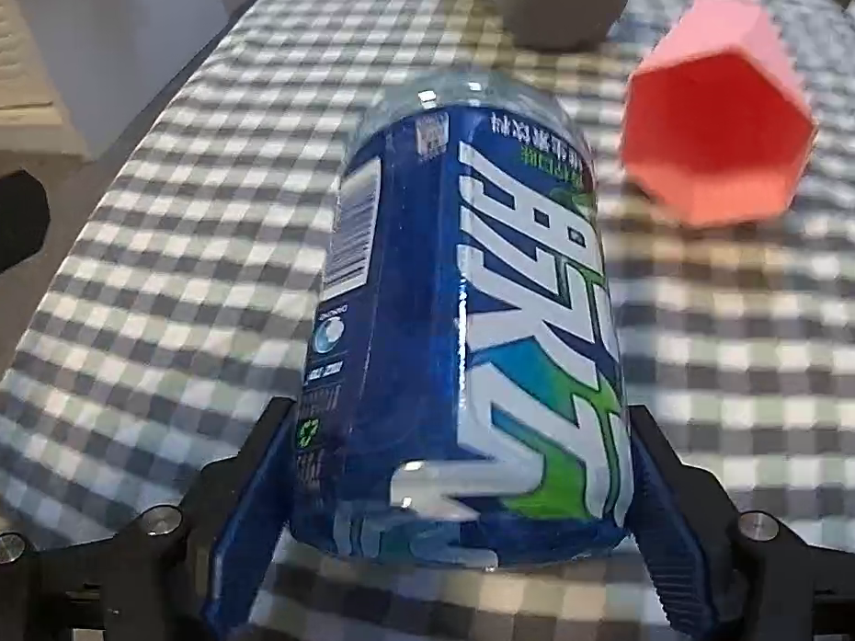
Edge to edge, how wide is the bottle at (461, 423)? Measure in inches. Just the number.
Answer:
2.2
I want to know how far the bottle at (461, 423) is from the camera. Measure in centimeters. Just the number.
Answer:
8.1
